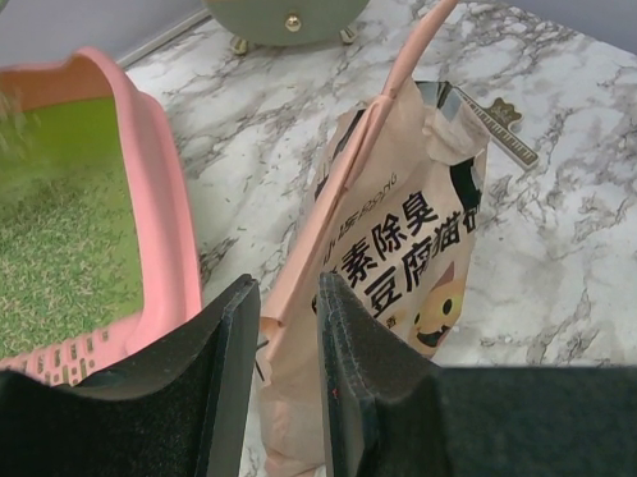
Which way is the beige pouch located at column 393, row 196 from the fingertips, left or right, and how far? Roughly is fine. Spell it out.

Two inches to the right.

In gripper-forward terms, how far away is the beige pouch located at column 393, row 196 from the tips? Roughly is fine. Spell it out.

Four inches.

